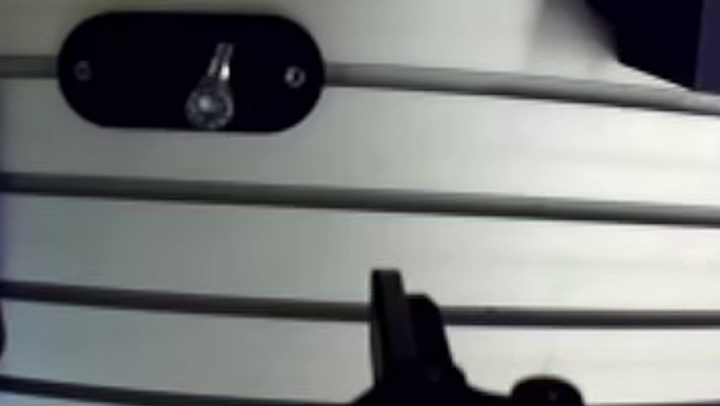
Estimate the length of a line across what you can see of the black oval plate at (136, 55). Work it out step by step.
Physical span: about 10.4 cm
Edge pixels: (57, 68), (323, 75)
Apparent span = sqrt((323 - 57)^2 + (75 - 68)^2) = 266 px
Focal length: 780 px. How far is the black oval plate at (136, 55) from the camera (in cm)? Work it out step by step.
Depth = focal length * physical span / apparent span = 780 * 10.4 / 266 = 30.5 cm
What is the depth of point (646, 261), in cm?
32.0
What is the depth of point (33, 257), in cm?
32.3
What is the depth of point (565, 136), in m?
0.304
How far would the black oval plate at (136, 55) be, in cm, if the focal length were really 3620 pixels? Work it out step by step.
Depth = focal length * physical span / apparent span = 3620 * 10.4 / 266 = 141.5 cm
